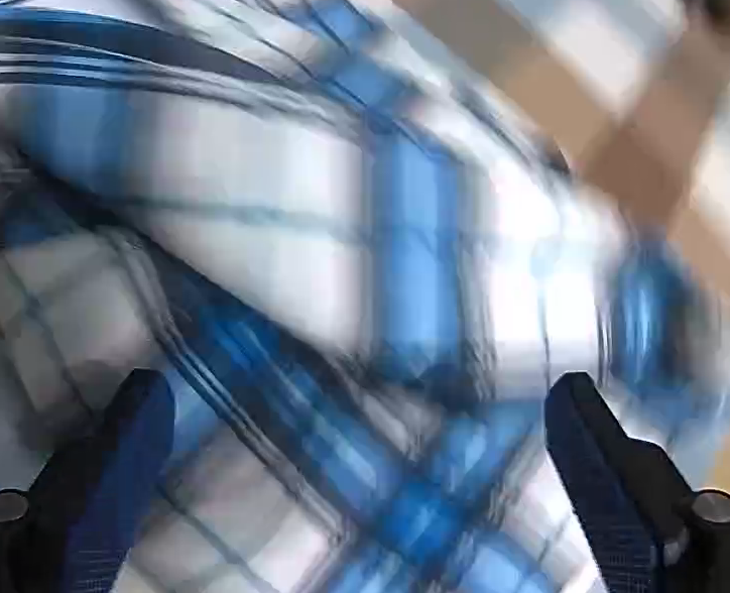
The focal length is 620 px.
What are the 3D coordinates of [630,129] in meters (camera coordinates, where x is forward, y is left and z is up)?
(0.326, -0.153, 0.092)

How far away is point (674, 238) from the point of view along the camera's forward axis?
0.32 m

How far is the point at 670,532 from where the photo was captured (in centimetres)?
7.4

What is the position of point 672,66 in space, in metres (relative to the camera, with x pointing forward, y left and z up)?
(0.355, -0.203, 0.145)

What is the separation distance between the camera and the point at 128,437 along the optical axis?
95 mm

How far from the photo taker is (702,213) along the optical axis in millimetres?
329

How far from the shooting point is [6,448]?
18.9cm

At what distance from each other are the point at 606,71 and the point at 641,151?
0.175ft

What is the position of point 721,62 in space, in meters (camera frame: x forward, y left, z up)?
(0.378, -0.261, 0.162)

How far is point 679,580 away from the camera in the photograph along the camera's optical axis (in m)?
0.07

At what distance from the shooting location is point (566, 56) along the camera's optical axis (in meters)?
0.32

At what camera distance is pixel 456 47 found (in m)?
0.30

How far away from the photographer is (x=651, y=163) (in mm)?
324
